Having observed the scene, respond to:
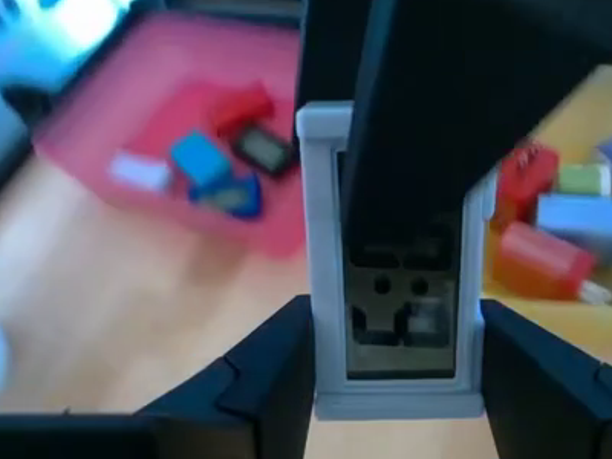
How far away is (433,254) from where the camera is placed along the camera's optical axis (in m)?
0.090

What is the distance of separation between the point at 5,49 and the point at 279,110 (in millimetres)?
2486

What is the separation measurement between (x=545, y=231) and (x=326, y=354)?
0.258 m

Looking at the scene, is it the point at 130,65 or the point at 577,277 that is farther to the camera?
the point at 130,65

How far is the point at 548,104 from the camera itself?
6.0 cm

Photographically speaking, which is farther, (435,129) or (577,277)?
(577,277)

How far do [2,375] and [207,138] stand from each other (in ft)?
0.860

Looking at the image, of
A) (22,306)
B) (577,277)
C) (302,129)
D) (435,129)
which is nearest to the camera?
(435,129)

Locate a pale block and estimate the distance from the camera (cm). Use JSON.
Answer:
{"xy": [398, 320], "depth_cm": 9.5}

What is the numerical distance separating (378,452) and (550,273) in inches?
5.99

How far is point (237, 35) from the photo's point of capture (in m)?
0.473

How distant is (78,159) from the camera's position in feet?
1.567

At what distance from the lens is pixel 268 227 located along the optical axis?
1.357 ft

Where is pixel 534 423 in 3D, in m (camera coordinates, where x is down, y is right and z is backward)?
(0.029, 0.035, -0.072)

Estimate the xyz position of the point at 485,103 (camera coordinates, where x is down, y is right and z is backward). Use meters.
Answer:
(-0.016, 0.022, -0.060)

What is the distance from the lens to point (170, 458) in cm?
3.9

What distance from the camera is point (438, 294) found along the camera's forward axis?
0.092 meters

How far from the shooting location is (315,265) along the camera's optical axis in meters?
0.093
